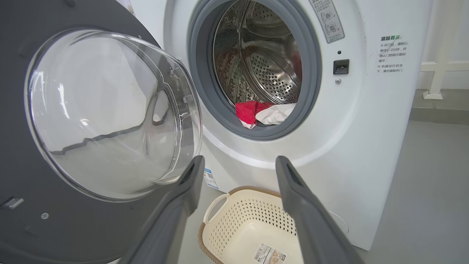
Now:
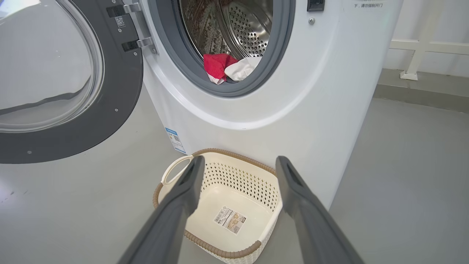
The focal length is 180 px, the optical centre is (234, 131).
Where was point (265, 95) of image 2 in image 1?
[298, 138]
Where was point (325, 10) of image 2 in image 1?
[350, 73]
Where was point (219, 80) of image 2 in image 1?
[251, 125]
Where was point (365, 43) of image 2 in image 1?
[390, 99]
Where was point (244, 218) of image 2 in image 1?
[283, 256]
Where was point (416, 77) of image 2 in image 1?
[440, 97]
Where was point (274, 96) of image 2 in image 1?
[307, 139]
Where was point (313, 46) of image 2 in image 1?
[341, 99]
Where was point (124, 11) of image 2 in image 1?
[169, 74]
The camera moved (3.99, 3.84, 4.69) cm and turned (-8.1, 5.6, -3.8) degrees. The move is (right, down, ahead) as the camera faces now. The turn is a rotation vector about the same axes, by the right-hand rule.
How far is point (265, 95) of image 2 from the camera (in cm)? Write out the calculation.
In image 1: (298, 138)
Lens distortion: small
Without the rotation = (298, 138) rotated by (8.1, -5.6, 3.8) degrees = (279, 116)
Shift in y = 116 − 95 = 21 px
Pixels from centre = 116 − 131 = -15 px
Depth = (focal length × move down − pixels from centre × move ahead) / shift = (180 × 3.84 − (-15) × 4.69) / 21 = (691.2 − (-70.35)) / 21 = 761.55 / 21 = 36.3 cm
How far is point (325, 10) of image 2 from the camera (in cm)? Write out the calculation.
In image 1: (350, 73)
Lens distortion: small
Without the rotation = (350, 73) rotated by (8.1, -5.6, 3.8) degrees = (336, 55)
Shift in y = 55 − 10 = 45 px
Pixels from centre = 55 − 131 = -76 px
Depth = (focal length × move down − pixels from centre × move ahead) / shift = (180 × 3.84 − (-76) × 4.69) / 45 = (691.2 − (-356.44)) / 45 = 1047.64 / 45 = 23.3 cm
